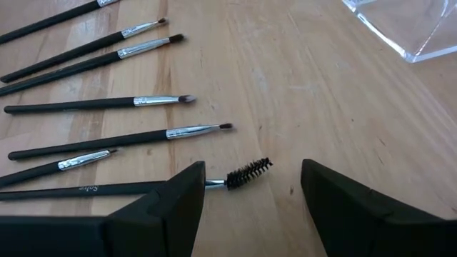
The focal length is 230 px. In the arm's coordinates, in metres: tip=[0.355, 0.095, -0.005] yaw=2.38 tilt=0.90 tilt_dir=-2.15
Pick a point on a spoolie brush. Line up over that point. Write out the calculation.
Spoolie brush: pixel (248, 172)
Where the gripper would land: (252, 169)
Offset right in the image: about -0.001 m
Offset up in the image: about -0.001 m
Image right, in the arm's axes = (cos(yaw), sin(yaw)) = (cos(2.38), sin(2.38)) = (-0.724, 0.690)
Image up, in the arm's axes = (-sin(yaw), cos(yaw)) = (-0.690, -0.724)
Move = offset right * image right + offset up * image up = -0.001 * (-0.724, 0.690) + (-0.001) * (-0.690, -0.724) = (0.001, 0.000) m
Target = tip + move = (0.355, 0.095) + (0.001, 0.000) = (0.356, 0.095) m
Length of the move = sqrt(0.001^2 + 0.000^2) = 0.001 m
Already lined up (within 0.02 m)? 0.001 < 0.02, so yes
